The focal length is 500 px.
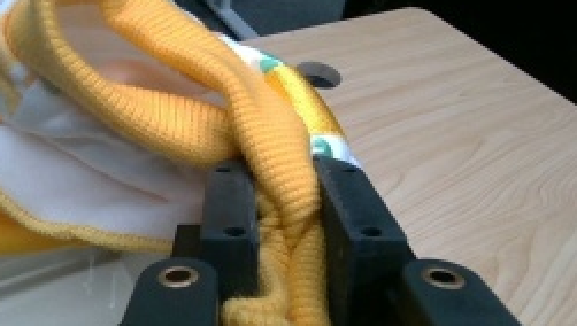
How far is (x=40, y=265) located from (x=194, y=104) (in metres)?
0.237

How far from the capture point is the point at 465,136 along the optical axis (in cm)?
50.3

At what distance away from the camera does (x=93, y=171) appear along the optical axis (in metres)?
0.128

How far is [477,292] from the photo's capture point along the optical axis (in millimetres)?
71

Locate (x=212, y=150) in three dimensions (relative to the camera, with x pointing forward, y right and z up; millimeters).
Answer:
(110, -17, 3)

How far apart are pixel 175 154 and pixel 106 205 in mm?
33

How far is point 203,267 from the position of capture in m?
0.073

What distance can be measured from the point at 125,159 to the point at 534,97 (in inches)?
22.14

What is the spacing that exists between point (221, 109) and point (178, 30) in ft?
0.068

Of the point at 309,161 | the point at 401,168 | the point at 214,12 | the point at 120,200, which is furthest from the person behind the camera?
the point at 214,12

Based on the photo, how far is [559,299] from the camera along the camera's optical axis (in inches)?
14.90

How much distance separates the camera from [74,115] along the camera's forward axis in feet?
0.371

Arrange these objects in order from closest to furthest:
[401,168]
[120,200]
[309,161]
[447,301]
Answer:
[447,301] → [309,161] → [120,200] → [401,168]

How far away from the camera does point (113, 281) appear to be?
301 mm

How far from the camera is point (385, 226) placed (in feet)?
0.270

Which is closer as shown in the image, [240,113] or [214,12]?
[240,113]

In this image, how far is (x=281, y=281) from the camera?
0.288 feet

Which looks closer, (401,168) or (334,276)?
(334,276)

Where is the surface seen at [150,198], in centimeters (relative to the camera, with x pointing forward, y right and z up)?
(13.1, -3.7, -1.0)

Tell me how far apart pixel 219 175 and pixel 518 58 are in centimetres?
114.5

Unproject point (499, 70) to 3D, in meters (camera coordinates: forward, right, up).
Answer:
(0.615, 0.244, 0.109)

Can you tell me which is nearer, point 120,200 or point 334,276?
point 334,276

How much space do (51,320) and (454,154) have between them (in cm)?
36.5
